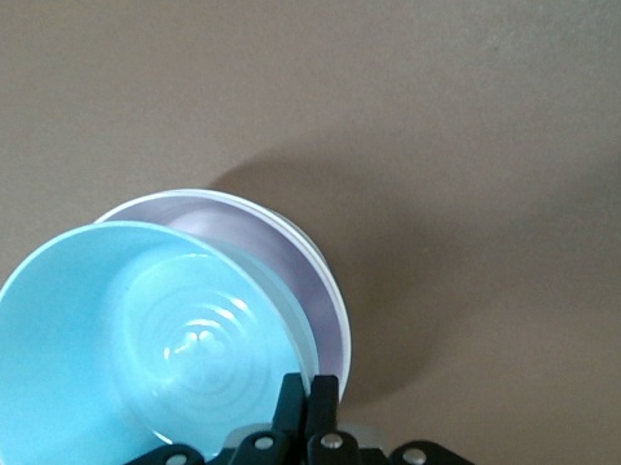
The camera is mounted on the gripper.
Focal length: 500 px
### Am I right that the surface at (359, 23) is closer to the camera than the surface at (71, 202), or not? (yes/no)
Yes.

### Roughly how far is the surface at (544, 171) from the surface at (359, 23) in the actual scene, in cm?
10.2

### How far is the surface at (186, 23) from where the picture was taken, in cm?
22.7

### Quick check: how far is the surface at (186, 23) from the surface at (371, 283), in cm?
14.6

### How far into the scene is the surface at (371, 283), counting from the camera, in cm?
23.4

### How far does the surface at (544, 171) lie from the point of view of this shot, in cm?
20.9

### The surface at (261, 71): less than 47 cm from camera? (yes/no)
Yes.

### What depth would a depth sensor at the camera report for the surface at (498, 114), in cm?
20.8

